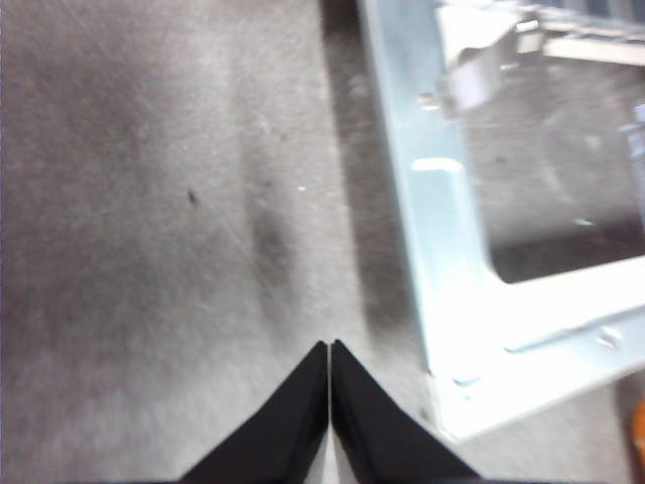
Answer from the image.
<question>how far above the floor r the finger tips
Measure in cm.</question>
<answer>4.6 cm</answer>
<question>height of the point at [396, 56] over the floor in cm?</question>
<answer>4.0 cm</answer>
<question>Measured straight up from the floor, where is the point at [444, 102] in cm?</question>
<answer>4.2 cm</answer>
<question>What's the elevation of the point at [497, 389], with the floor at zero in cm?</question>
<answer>4.4 cm</answer>
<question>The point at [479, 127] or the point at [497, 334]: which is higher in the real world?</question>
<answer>The point at [497, 334]</answer>
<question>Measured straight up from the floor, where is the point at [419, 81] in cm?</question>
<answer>4.1 cm</answer>
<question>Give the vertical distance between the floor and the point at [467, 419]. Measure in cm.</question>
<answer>4.4 cm</answer>
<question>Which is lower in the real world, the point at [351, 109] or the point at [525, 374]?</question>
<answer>The point at [351, 109]</answer>
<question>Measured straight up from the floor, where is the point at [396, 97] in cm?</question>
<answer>4.1 cm</answer>
